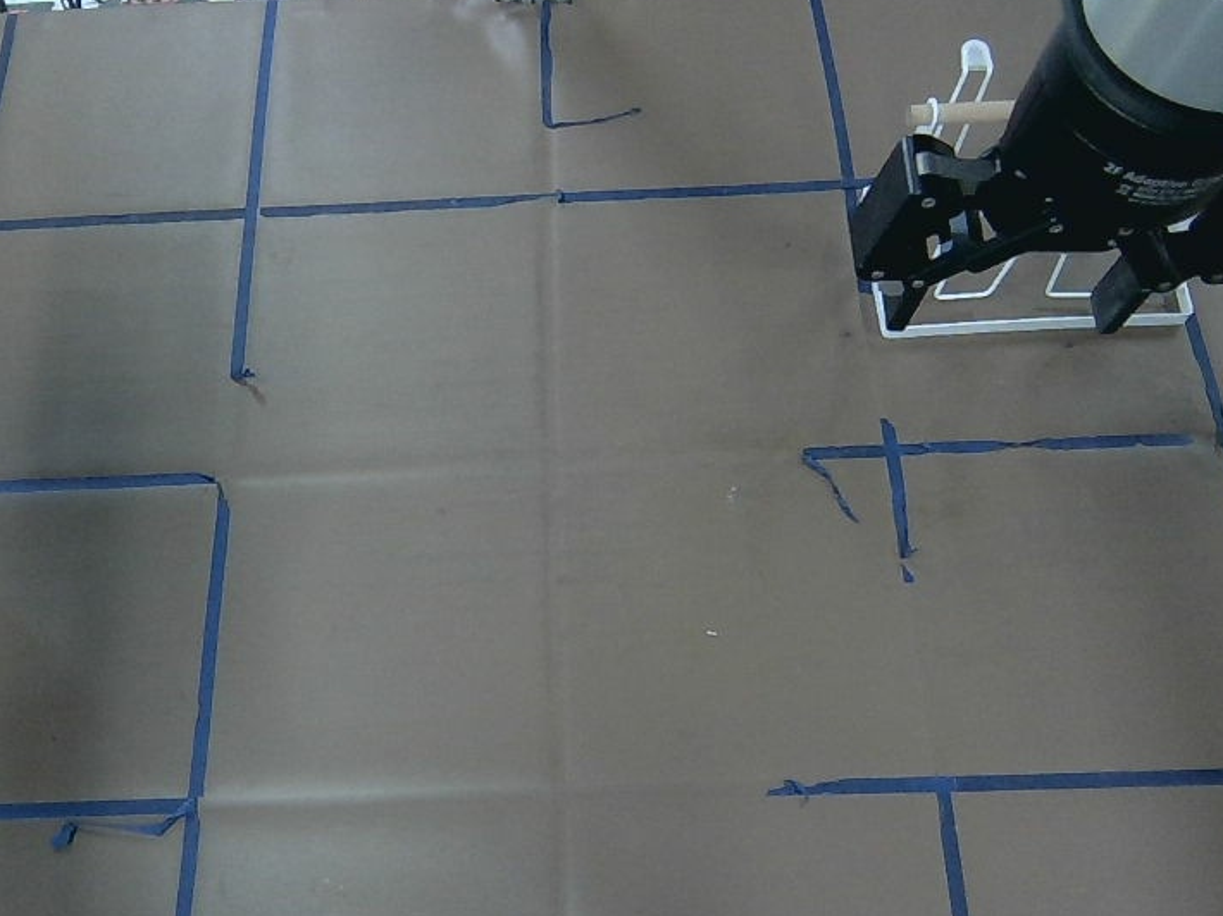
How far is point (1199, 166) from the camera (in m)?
0.38
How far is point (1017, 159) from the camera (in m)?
0.42
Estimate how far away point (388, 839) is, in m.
0.78
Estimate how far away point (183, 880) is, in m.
0.77
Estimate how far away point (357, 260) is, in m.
0.97
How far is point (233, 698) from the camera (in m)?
0.82
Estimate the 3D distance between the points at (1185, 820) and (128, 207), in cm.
90.3
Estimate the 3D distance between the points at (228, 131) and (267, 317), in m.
0.20
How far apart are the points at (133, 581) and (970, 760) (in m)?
0.59
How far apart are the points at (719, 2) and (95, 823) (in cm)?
83.3
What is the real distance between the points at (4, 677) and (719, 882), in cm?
50.5
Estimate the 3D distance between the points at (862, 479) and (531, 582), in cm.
25.0
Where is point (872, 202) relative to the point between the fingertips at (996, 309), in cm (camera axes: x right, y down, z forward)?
-7.6, -3.0, -7.5
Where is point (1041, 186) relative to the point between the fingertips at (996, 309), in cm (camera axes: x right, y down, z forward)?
-3.0, -2.5, -11.7
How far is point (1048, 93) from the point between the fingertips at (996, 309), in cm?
15.0
